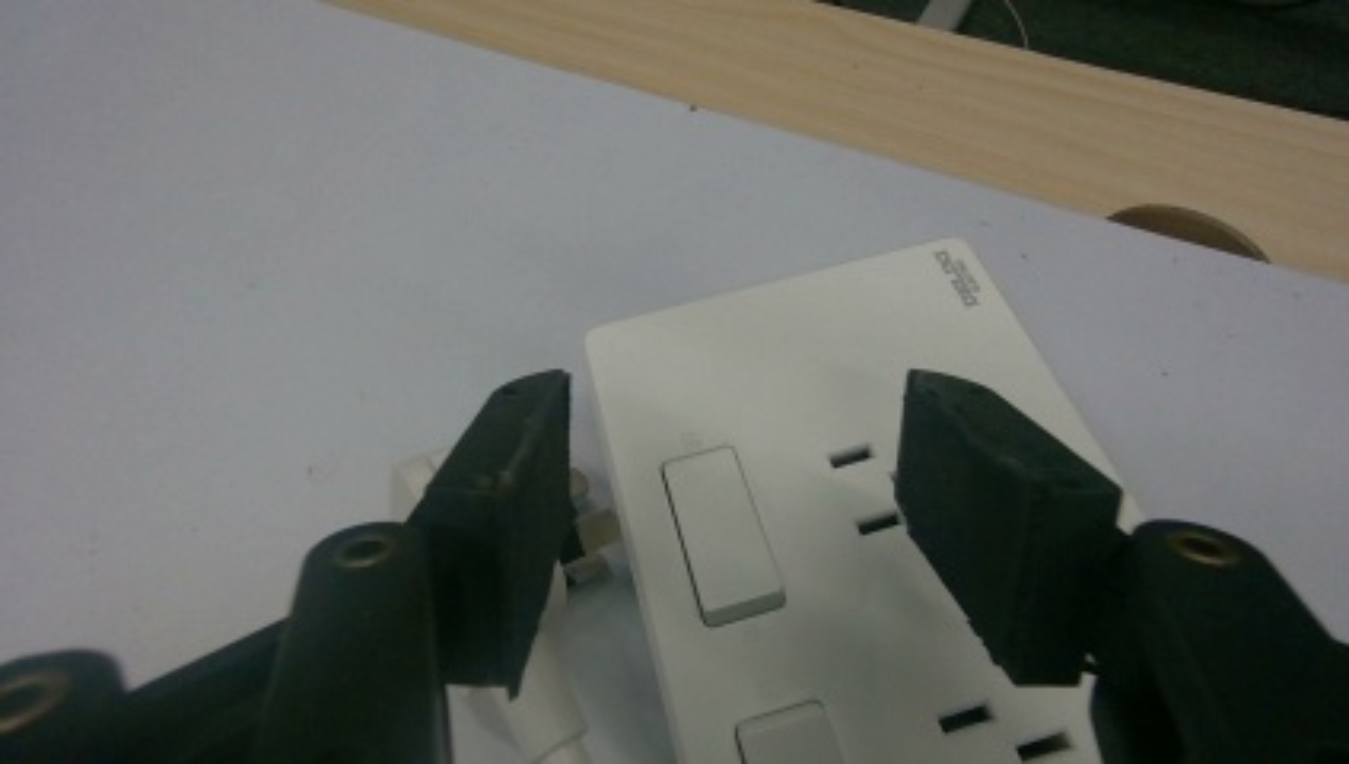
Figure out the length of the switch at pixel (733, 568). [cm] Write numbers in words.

three centimetres

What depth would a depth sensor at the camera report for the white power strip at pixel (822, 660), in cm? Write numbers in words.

eleven centimetres

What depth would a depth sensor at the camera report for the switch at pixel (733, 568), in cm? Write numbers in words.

eleven centimetres

